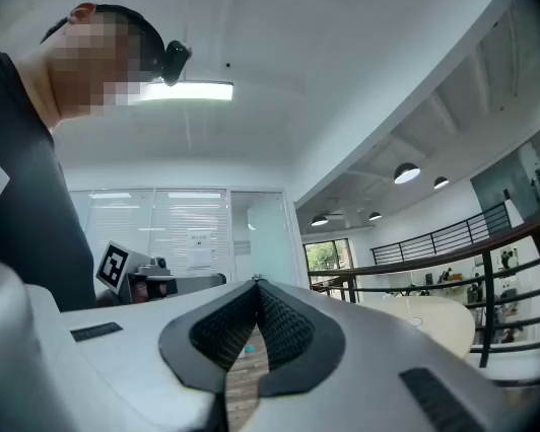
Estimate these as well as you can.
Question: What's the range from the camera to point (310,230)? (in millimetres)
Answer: Point (310,230) sits about 5190 mm away.

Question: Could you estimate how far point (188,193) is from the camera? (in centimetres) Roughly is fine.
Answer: Depth: 196 cm.

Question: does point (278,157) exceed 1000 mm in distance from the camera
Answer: yes

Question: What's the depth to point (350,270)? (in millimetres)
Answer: Roughly 1574 mm.

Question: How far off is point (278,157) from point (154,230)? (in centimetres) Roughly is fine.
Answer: Around 232 cm, point to point.

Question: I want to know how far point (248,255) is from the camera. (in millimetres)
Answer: About 2355 mm.

